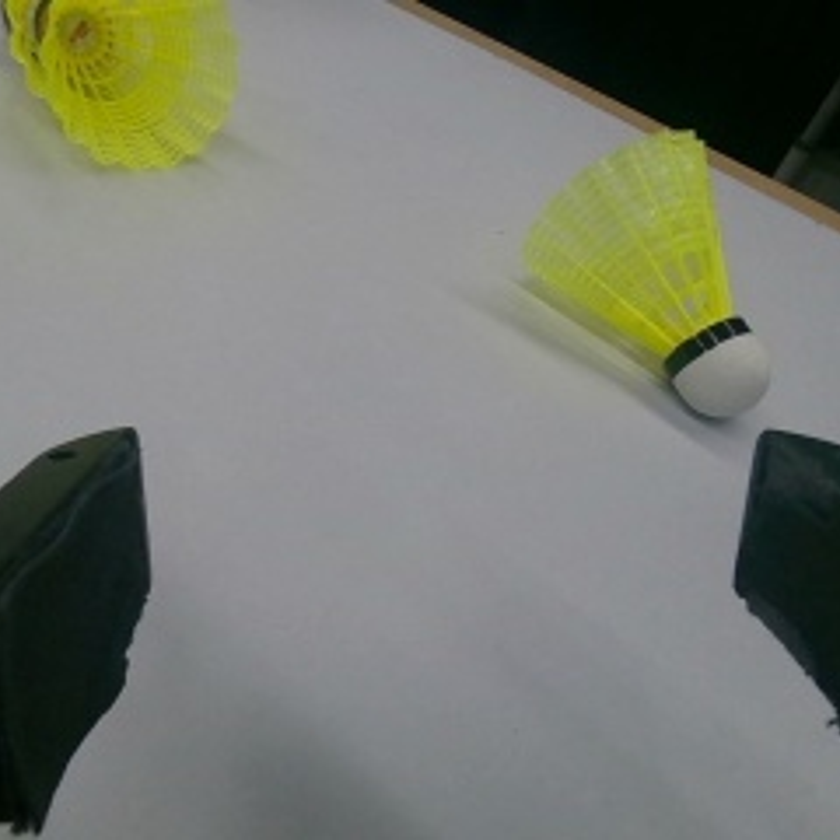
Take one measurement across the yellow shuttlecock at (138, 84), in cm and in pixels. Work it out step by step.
True span ~ 6.7 cm
Opposite edges: (29, 84), (236, 84)
Span in pixels = 236 - 29 = 207 px
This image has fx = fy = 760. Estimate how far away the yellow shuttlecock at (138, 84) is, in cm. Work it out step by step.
Depth = focal length * true span / span in pixels = 760 * 6.7 / 207 = 24.6 cm
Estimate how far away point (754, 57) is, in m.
1.440
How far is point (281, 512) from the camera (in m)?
0.167
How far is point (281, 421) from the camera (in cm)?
18.7
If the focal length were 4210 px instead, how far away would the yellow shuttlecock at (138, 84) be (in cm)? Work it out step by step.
Depth = focal length * true span / span in pixels = 4210 * 6.7 / 207 = 136.3 cm
